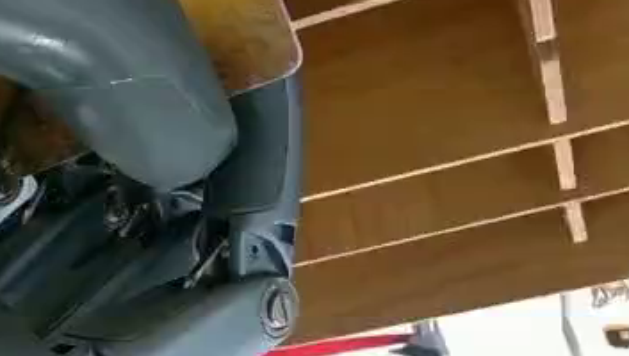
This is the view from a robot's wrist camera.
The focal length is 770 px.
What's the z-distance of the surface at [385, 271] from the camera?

about 0.253 metres

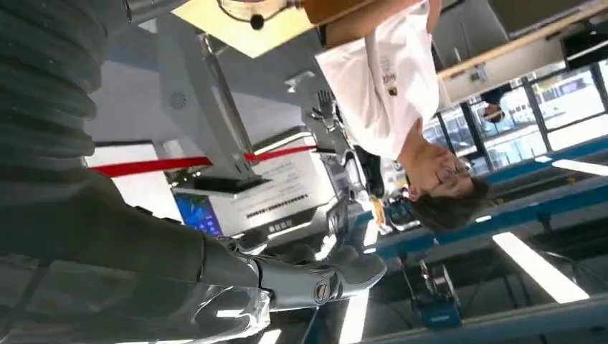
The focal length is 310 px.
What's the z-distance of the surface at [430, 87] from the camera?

about 0.989 metres

